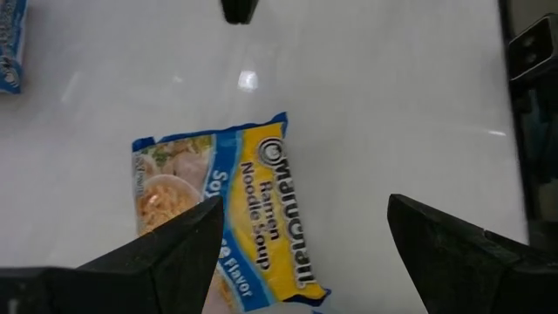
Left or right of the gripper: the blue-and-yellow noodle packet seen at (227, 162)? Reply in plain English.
To grasp the blue-and-yellow noodle packet seen at (227, 162), the jaws have to slide left.

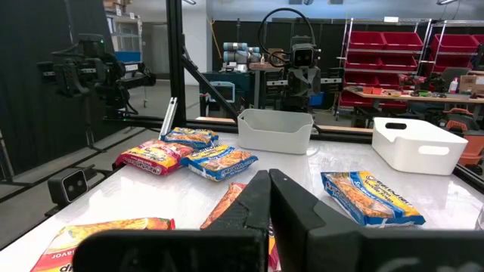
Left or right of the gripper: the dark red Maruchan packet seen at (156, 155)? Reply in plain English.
To grasp the dark red Maruchan packet seen at (156, 155), the jaws have to slide left.

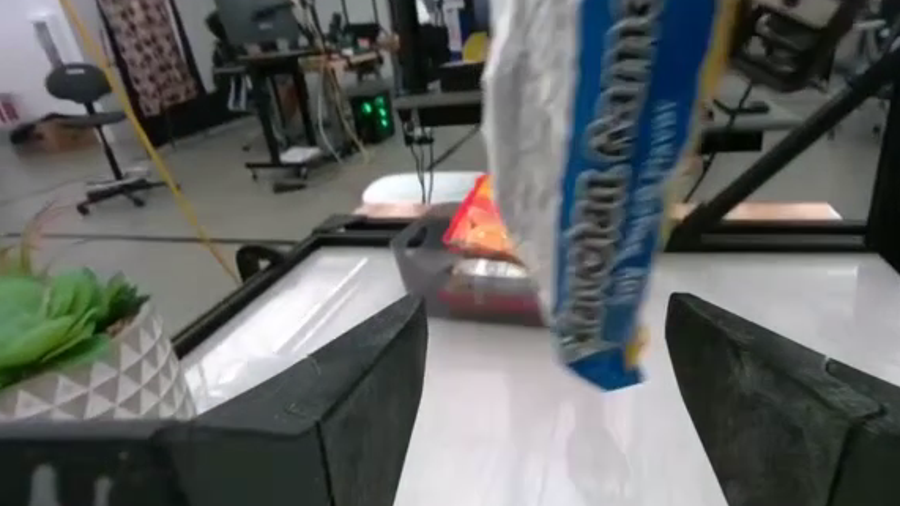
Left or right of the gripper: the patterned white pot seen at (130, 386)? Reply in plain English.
To grasp the patterned white pot seen at (130, 386), the jaws have to slide left.

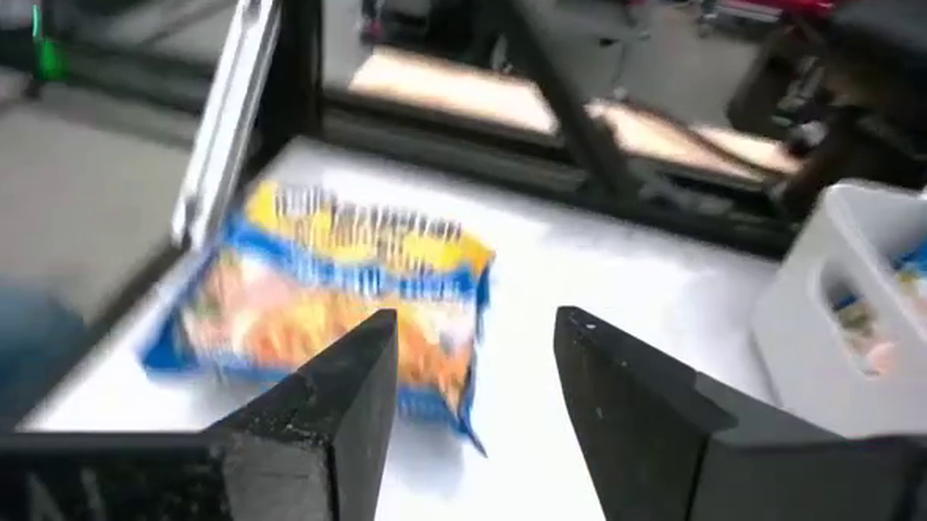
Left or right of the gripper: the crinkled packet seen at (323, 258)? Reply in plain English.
To grasp the crinkled packet seen at (323, 258), the jaws have to slide left.

